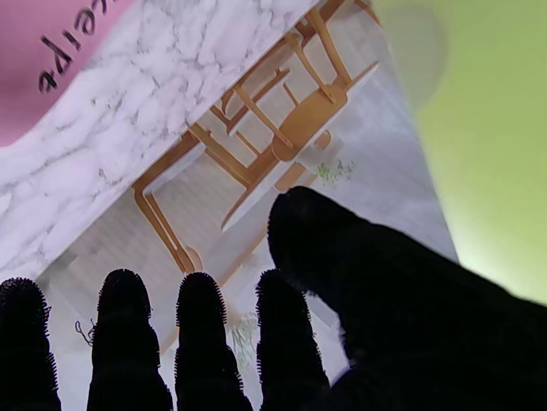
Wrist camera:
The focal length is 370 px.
nearer item, the point at (x=263, y=27) vs the point at (x=69, y=276): point at (x=263, y=27)
viewer distance to the point at (x=215, y=76) (millimetres): 376
the point at (x=55, y=330) depth value (millimetres): 426
camera depth of the point at (x=247, y=39) (millimetres): 374
camera range to the point at (x=333, y=53) (millimetres): 666
